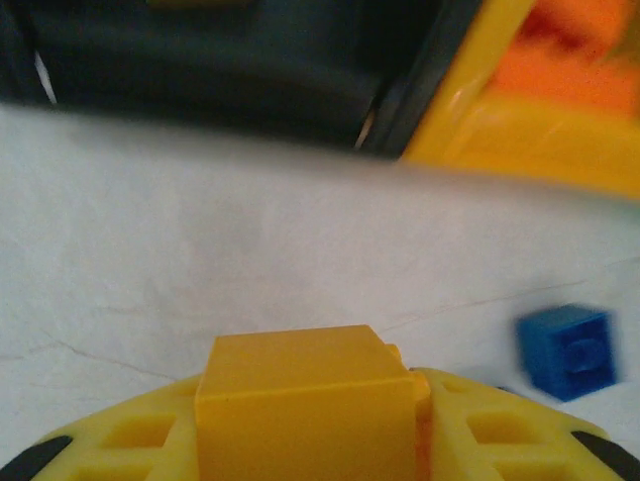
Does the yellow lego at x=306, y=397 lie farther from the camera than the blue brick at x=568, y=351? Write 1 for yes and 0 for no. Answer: 0
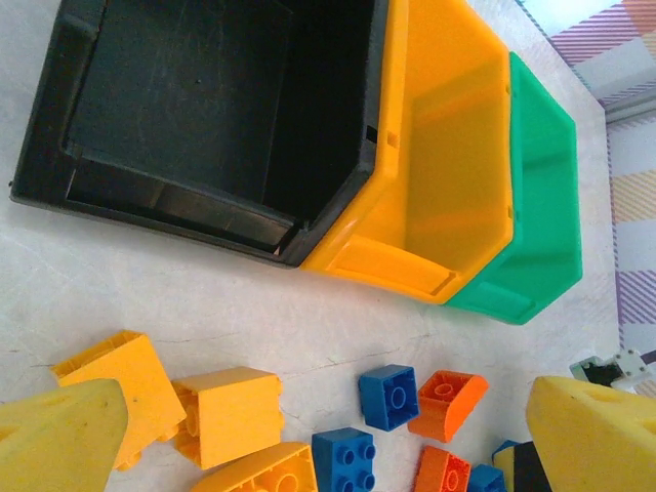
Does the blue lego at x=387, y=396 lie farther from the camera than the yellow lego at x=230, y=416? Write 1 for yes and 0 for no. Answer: 1
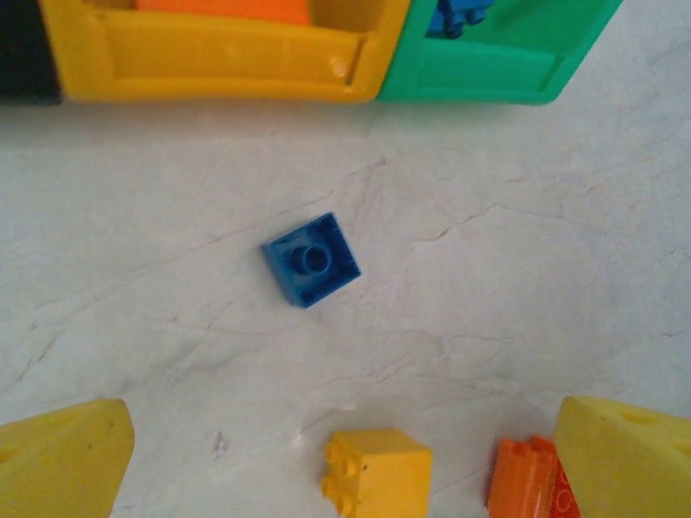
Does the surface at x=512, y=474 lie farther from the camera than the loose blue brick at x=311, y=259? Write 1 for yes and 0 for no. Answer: 1
